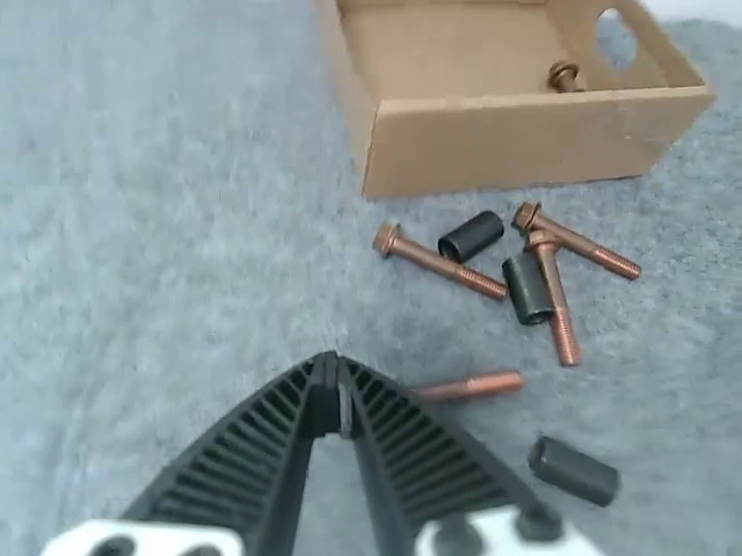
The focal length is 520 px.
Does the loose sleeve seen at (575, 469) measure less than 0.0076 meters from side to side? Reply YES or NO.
NO
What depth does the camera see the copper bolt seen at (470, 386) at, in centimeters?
~24.2 centimeters
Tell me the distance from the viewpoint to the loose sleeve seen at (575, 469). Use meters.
~0.224 meters
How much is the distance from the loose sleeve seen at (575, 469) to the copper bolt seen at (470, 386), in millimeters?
~55 millimeters
